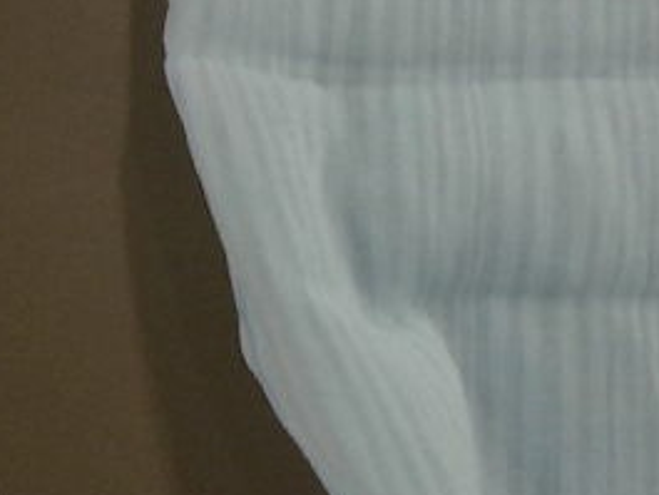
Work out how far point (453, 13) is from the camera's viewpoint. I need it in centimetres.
I'd estimate 19.9 centimetres.
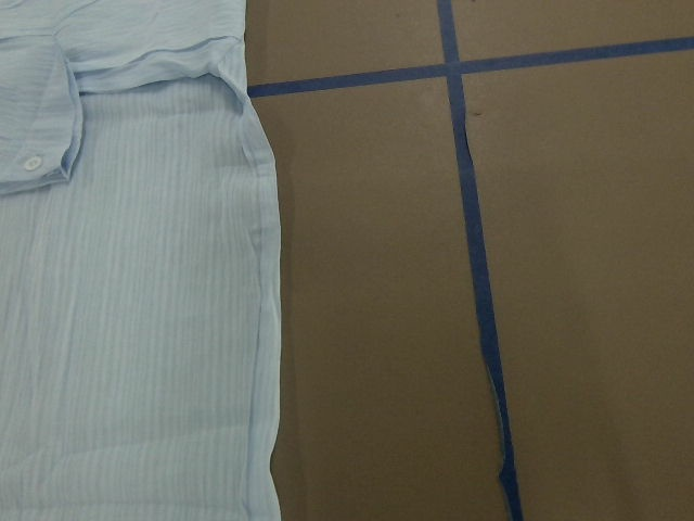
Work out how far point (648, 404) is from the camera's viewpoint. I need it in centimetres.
I'd estimate 26.1 centimetres.
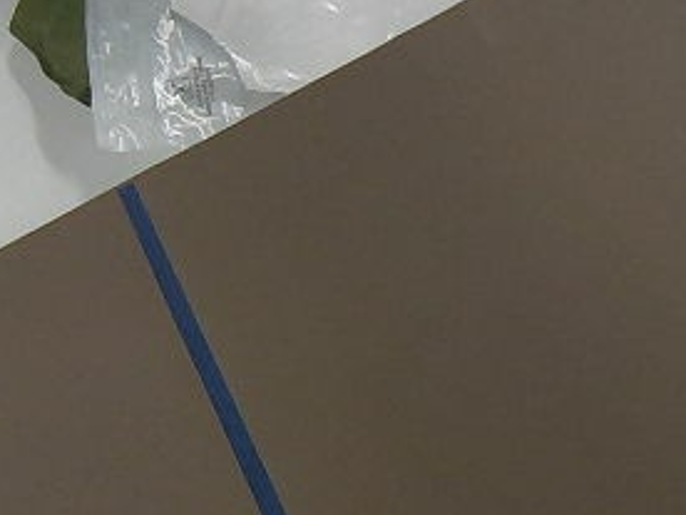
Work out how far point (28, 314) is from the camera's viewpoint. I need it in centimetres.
I'd estimate 62.6 centimetres.
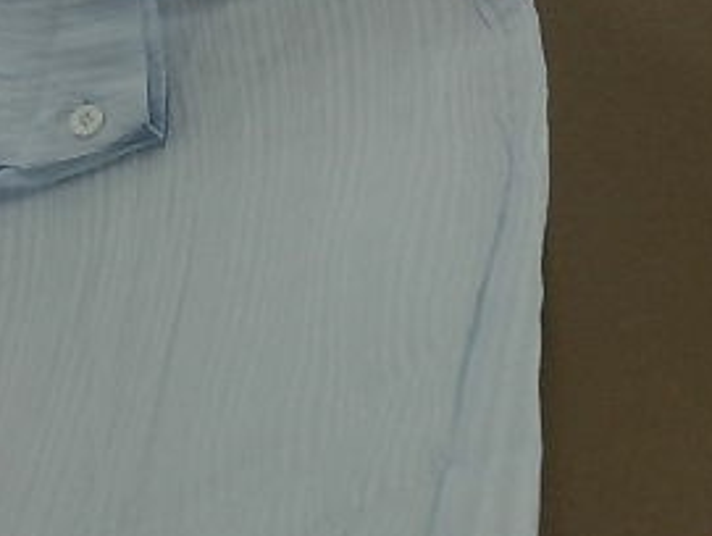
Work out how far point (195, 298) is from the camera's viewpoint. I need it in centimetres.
I'd estimate 40.6 centimetres.
